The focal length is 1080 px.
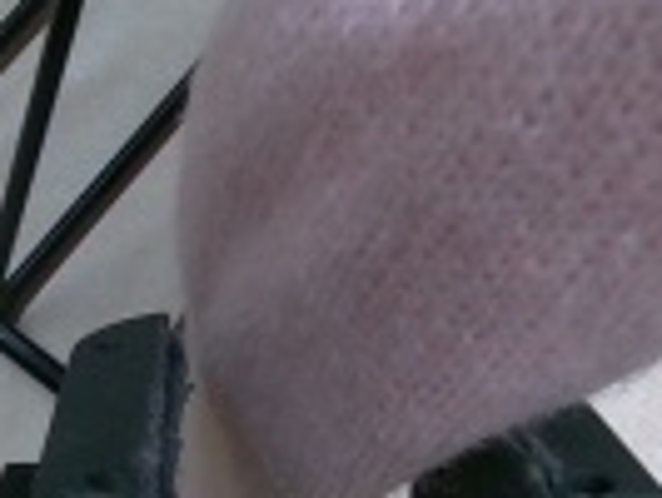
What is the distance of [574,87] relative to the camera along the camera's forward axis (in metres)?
0.069

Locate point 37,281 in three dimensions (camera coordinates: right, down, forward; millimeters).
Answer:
(-50, 6, 181)

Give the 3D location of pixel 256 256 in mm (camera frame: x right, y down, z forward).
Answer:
(-7, 1, 95)

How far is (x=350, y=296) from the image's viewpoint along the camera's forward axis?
0.087 meters

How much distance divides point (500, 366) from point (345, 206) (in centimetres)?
1.7

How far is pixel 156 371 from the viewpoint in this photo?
0.308 ft

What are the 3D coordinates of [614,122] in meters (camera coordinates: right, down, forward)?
(0.017, -0.007, 0.068)

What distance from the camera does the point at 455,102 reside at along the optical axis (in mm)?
75

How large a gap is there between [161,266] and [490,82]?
122 millimetres

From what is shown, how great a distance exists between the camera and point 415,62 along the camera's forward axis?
77 millimetres

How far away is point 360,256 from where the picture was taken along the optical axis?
0.085 meters

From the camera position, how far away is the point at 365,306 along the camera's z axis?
8.7 cm

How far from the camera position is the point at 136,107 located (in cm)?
19.6

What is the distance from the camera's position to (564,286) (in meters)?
0.075
